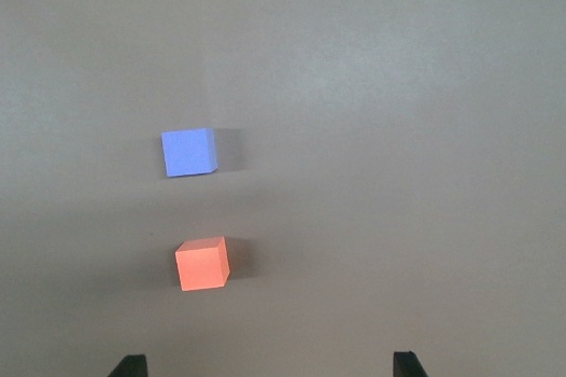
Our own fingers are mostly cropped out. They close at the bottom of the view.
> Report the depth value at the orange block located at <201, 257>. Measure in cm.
59.1
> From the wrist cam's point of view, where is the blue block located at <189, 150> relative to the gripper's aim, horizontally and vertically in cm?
left: 13.1 and up: 9.1
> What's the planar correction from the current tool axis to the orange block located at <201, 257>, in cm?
left: 12.3 and down: 6.0
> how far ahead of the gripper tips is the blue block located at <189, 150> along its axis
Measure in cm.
41.0
